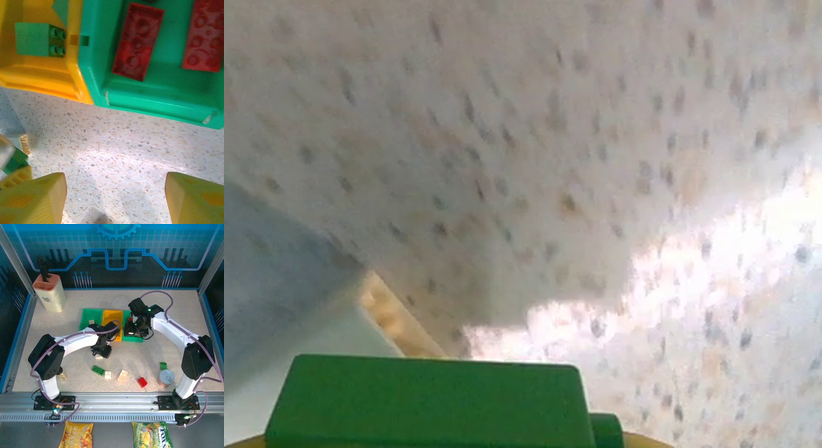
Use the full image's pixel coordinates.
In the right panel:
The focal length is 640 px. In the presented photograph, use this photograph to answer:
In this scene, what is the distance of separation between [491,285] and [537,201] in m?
0.018

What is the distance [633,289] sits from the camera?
0.395 ft

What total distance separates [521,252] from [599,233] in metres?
0.014

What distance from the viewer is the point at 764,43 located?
0.107 meters

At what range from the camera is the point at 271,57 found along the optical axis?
0.102 meters

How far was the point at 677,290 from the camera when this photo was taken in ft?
0.397

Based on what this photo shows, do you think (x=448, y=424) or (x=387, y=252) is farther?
(x=387, y=252)

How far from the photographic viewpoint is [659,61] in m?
0.107

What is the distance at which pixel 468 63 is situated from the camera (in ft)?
0.344

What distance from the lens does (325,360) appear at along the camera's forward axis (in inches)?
3.27

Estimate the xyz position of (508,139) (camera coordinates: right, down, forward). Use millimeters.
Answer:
(-3, -14, 110)

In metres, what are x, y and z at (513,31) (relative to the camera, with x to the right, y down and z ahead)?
(-0.002, -0.031, 0.104)

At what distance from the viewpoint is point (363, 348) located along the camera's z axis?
11.3cm

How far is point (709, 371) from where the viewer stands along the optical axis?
127mm

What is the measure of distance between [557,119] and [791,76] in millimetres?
38

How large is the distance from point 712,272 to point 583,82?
4.2 centimetres

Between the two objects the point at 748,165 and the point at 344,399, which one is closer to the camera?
the point at 344,399

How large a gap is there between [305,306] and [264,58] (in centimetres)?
4.6

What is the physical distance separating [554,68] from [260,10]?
48mm

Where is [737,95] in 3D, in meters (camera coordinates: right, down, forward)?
(0.034, -0.021, 0.110)

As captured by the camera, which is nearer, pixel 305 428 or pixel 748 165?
pixel 305 428
